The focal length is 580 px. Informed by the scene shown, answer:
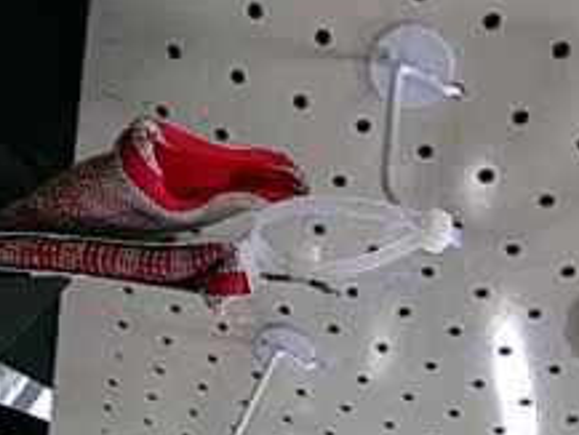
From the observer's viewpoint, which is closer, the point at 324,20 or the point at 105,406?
the point at 324,20

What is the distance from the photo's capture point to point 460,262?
0.275 m

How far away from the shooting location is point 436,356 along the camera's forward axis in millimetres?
308

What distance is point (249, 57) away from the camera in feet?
0.806

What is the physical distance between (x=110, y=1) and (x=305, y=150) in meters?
0.102

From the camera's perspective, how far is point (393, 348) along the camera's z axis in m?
0.312

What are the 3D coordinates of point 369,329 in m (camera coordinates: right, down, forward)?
(0.043, 0.061, 0.309)

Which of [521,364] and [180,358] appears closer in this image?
[521,364]

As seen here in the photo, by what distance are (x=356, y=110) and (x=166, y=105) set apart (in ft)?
0.281

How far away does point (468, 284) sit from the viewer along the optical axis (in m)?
0.280

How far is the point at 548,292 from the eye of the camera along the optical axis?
27.3 centimetres

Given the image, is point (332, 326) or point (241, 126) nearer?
point (241, 126)

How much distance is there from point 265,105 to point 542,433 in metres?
0.244

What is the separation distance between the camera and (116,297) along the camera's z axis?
1.108ft

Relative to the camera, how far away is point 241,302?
319 mm

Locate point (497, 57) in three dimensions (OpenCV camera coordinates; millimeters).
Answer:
(81, -62, 224)

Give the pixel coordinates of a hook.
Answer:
(390, 137)
